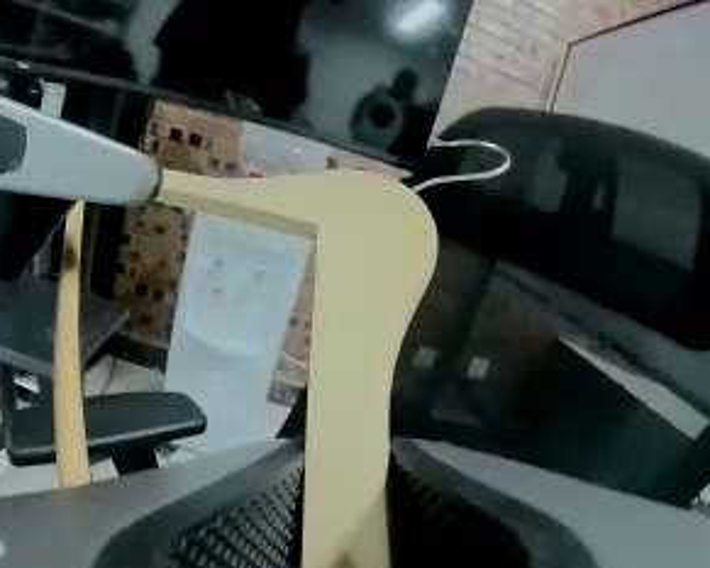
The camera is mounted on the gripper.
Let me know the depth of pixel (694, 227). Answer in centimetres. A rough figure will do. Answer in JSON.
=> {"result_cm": 23}
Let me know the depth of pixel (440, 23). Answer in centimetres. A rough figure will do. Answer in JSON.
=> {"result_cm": 42}
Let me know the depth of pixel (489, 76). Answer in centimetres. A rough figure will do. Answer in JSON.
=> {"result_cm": 111}
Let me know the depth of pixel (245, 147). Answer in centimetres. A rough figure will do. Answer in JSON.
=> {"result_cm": 85}
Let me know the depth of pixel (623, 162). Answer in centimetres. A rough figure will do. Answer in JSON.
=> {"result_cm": 28}
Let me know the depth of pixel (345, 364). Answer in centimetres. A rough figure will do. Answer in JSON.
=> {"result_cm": 11}
